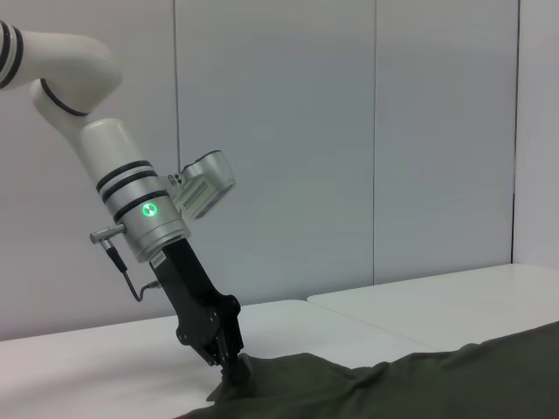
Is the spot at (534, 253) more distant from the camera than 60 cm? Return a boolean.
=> True
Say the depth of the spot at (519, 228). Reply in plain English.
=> The depth of the spot at (519, 228) is 126.2 cm.
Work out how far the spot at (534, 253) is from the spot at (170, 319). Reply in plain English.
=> Straight-line distance, the spot at (534, 253) to the spot at (170, 319): 85.9 cm.
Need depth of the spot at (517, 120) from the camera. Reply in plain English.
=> Measured from the camera, the spot at (517, 120) is 125.1 cm away.
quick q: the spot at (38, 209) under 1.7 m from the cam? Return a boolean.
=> True
